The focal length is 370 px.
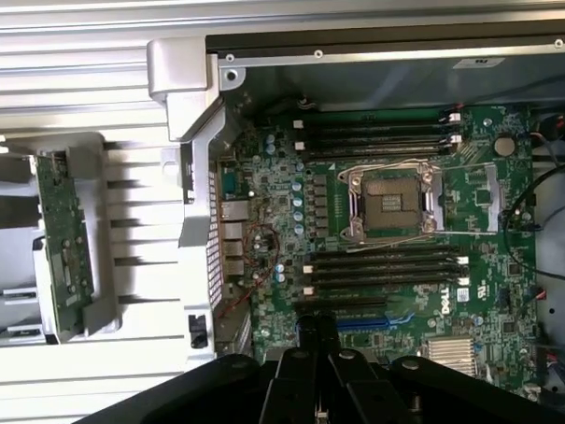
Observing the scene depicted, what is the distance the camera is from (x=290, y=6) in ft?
1.207

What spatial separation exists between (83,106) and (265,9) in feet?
0.689

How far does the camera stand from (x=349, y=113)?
1.170 ft

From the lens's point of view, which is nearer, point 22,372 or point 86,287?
point 86,287

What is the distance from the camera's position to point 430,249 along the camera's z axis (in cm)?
35.5

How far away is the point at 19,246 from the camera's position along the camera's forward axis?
370mm

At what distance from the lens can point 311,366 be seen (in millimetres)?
100

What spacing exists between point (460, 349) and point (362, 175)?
0.196 m

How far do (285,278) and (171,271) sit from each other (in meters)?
0.119

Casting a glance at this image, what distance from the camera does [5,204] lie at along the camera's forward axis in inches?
12.62

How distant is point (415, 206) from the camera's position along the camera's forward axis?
355 mm

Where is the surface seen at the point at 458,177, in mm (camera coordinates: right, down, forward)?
(172, -33, 357)

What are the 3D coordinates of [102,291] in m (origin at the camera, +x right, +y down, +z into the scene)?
(-0.182, 0.081, 0.370)

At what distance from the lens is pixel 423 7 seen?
361 millimetres

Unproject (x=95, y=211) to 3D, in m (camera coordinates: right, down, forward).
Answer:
(-0.189, 0.000, 0.372)

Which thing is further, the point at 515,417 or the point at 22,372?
the point at 22,372

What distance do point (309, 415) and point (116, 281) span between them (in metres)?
0.355

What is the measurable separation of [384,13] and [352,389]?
37.6cm

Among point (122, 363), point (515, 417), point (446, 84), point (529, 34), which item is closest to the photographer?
point (515, 417)

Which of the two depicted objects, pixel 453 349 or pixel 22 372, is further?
pixel 22 372

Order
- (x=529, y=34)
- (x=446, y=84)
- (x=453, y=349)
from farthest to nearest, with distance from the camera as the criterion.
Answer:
(x=453, y=349)
(x=446, y=84)
(x=529, y=34)

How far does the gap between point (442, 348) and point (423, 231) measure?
0.117 meters

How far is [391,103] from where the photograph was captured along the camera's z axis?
0.342m
